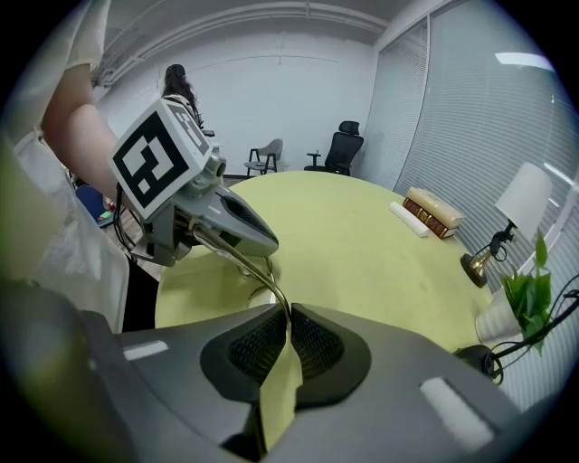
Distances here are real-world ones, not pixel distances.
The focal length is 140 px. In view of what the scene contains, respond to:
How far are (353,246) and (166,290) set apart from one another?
343mm

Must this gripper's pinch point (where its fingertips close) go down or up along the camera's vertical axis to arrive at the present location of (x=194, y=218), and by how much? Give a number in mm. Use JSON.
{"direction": "up", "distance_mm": 65}

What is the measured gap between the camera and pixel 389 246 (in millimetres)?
280

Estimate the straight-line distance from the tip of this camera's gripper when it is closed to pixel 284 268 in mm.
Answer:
109

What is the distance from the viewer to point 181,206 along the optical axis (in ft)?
0.28

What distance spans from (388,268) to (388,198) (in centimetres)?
46.8

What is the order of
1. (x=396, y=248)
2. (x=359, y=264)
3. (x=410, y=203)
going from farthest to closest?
(x=410, y=203) → (x=396, y=248) → (x=359, y=264)

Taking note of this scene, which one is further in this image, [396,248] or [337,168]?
[337,168]

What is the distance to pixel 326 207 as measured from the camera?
0.39 m

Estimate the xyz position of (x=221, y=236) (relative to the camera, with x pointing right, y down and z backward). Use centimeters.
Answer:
(-6.5, 0.3, -12.3)

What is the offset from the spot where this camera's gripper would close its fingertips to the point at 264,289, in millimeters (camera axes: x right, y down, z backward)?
(-27, 27, -76)

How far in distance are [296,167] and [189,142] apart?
2521 millimetres

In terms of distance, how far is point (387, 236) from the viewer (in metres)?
0.31

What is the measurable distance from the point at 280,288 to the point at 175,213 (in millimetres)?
157

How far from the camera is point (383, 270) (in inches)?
8.83

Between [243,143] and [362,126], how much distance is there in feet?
6.56

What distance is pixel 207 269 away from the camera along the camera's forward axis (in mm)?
197

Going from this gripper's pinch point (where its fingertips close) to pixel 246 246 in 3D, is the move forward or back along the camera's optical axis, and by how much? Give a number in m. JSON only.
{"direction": "forward", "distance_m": 0.036}

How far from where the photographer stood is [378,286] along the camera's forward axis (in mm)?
199

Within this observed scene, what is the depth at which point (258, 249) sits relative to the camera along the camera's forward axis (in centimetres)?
15.6

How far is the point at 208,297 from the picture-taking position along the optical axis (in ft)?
0.53

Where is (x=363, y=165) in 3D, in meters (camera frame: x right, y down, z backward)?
(1.061, -0.958, -1.684)

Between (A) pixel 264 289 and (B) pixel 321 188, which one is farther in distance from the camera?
(B) pixel 321 188

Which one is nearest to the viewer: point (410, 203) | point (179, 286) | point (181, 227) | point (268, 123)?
point (181, 227)

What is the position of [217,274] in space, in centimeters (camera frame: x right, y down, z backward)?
(-11.0, 6.4, -19.2)

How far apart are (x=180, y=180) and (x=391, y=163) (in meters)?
1.60
